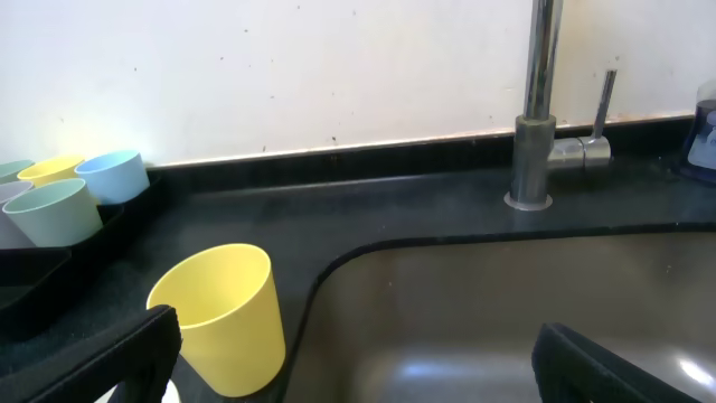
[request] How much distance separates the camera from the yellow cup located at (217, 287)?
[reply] approx. 10.6 inches
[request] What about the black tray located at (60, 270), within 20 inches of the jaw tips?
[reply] yes
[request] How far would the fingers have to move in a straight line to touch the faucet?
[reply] approx. 13.5 inches
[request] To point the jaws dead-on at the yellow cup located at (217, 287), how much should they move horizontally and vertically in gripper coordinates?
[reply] left: 4.1 inches, down: 4.1 inches
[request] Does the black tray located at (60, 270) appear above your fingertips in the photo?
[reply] yes
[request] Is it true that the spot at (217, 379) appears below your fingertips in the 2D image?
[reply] yes
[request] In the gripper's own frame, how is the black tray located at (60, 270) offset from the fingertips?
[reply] left: 11.5 inches, down: 5.8 inches, forward: 8.2 inches
